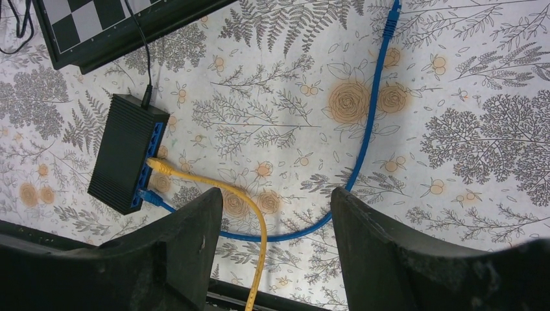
- Along the gripper's pointing direction, how far is the fingertip plane from the chequered board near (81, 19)?
- Still 0.250 m.
- How far across, left or right, is the thin black power lead near (148, 95) from the jaws?
- Approximately 0.156 m to the left.
- Where's the chequered board relative to the claw, left or right?
- Easy: left.
- What is the depth gap between the gripper fingertips and the thin black power lead near (148, 95), along the approach direction only?
- Around 0.194 m forward.
